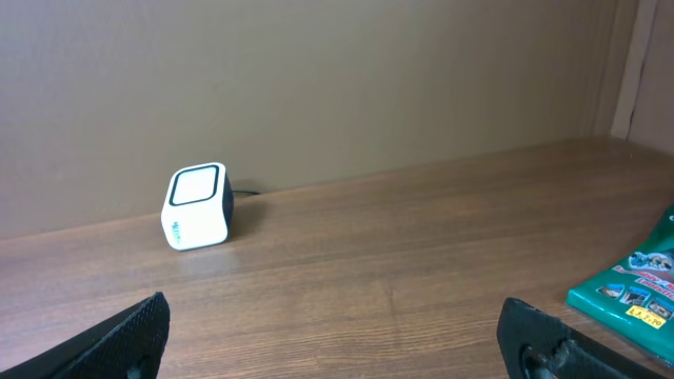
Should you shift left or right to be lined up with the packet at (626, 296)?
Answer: right
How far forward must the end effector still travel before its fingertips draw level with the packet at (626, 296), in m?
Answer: about 0.152 meters
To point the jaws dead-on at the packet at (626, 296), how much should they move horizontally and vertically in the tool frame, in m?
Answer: right: 0.246 meters, then down: 0.131 meters
